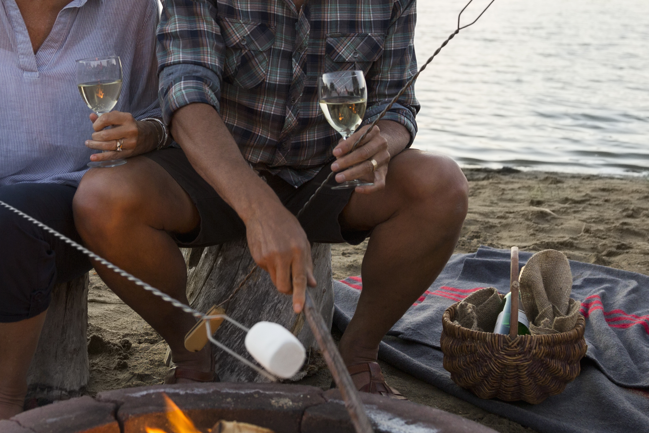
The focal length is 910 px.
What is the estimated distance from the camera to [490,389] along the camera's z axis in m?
3.52

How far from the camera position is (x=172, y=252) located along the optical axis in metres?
3.13

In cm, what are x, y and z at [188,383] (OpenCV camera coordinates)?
(-37, 45, 244)

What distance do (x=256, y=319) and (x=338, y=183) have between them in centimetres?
88

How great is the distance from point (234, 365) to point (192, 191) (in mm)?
784

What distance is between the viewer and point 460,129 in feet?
34.9

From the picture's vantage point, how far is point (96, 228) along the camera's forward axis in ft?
9.60

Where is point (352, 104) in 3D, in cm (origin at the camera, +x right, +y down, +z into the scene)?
(8, -33, 264)

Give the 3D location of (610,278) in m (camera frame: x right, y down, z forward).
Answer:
(1.48, 0.32, 4.89)

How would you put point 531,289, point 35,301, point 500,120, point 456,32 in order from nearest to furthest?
point 456,32 < point 35,301 < point 531,289 < point 500,120

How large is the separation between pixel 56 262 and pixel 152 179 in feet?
1.39

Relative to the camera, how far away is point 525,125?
10913 millimetres

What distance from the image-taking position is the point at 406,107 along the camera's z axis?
3.42 metres

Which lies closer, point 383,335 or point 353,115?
point 353,115

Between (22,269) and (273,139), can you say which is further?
(273,139)

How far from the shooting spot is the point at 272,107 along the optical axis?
333 cm

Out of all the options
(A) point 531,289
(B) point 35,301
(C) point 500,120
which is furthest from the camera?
(C) point 500,120

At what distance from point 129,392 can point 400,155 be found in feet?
4.48

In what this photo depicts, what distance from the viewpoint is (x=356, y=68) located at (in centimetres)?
338

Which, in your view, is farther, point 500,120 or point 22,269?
point 500,120

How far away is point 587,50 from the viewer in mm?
18980

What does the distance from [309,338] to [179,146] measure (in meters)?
1.10

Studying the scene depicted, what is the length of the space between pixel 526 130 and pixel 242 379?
7795 millimetres
